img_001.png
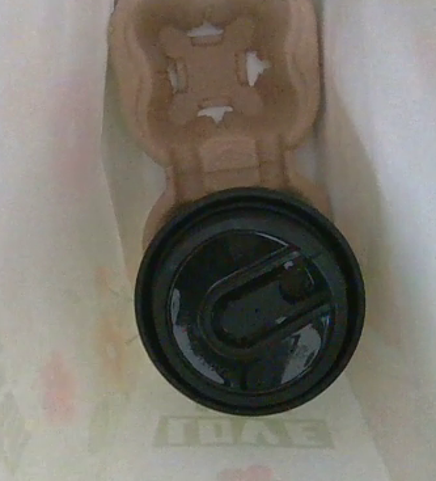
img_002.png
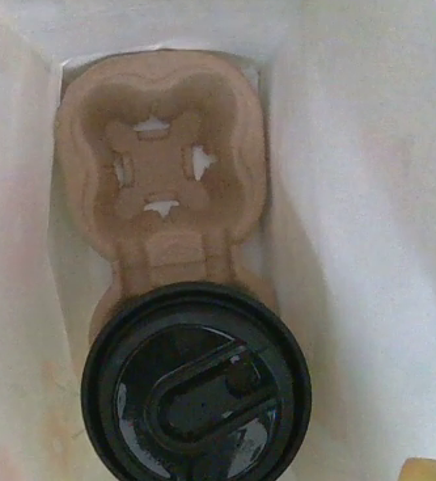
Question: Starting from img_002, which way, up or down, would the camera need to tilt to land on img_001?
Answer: Down

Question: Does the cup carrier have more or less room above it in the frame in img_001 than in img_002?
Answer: Less

